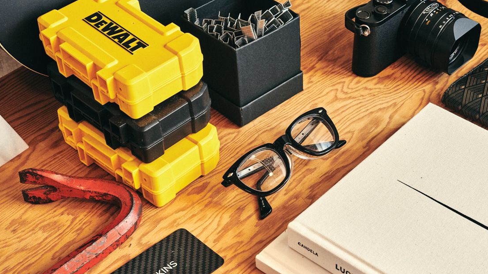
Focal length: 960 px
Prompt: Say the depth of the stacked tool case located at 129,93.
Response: 784 mm

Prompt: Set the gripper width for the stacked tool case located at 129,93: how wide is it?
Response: 141 mm

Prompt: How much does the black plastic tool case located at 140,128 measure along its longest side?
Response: 133 mm

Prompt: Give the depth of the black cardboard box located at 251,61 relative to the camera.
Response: 902 mm

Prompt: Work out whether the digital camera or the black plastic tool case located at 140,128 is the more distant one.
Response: the digital camera

